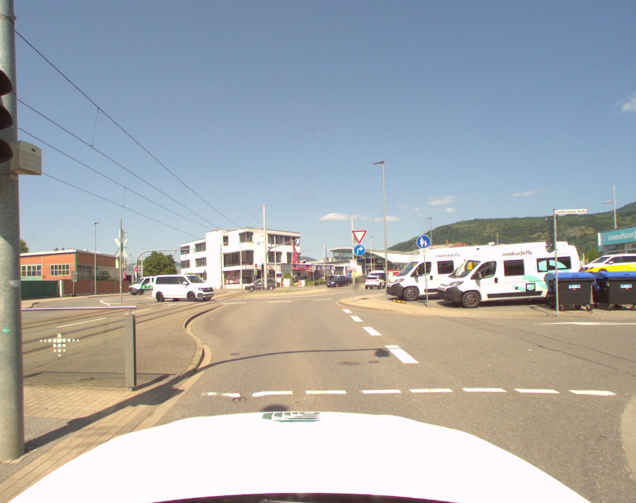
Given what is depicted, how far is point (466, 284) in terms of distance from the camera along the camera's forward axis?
15.9 metres

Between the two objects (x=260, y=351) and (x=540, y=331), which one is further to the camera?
(x=540, y=331)

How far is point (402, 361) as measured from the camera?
6278mm

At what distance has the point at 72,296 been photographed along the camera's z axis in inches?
1476

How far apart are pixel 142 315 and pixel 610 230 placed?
144 feet

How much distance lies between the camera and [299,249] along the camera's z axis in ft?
251

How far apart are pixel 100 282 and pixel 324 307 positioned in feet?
130

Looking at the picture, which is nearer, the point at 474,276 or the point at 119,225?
the point at 474,276

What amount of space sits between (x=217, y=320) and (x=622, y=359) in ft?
36.8

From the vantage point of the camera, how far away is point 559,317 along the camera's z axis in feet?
41.8

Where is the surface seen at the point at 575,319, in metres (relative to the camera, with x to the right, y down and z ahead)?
(8.37, 2.24, 12.34)

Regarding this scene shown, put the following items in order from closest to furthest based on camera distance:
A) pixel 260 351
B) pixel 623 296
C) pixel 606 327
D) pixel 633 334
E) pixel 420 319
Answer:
pixel 260 351 < pixel 633 334 < pixel 606 327 < pixel 420 319 < pixel 623 296

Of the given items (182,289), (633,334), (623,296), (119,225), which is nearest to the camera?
(633,334)

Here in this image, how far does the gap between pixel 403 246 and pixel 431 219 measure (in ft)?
118

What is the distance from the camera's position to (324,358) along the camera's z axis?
21.3ft

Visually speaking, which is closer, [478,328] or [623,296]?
[478,328]

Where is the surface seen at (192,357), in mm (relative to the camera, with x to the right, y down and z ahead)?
(-2344, 1934, 6258)

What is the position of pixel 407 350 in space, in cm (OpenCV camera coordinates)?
(176, 199, 719)

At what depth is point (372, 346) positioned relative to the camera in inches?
299

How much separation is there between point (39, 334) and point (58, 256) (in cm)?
4147

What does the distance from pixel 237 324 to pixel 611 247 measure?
4220 centimetres

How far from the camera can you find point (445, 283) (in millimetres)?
16681

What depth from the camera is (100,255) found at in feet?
157
